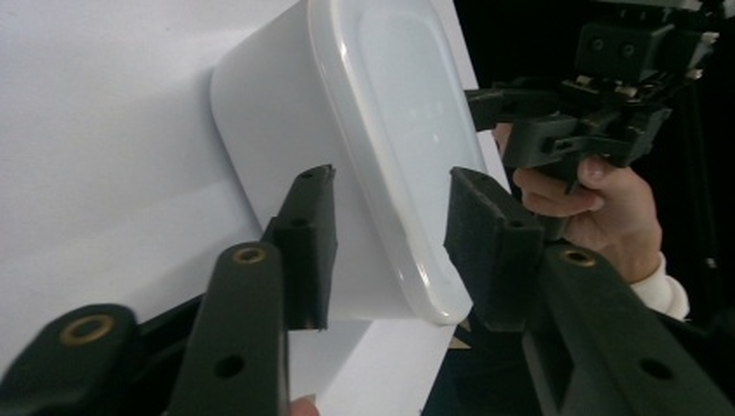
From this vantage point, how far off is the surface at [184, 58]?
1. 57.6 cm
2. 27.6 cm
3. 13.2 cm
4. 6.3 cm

3.

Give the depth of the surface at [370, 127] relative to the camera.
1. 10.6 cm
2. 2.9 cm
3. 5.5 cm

1.

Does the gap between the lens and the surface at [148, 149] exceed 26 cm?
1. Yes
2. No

2.

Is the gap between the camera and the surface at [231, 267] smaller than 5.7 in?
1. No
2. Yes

2.

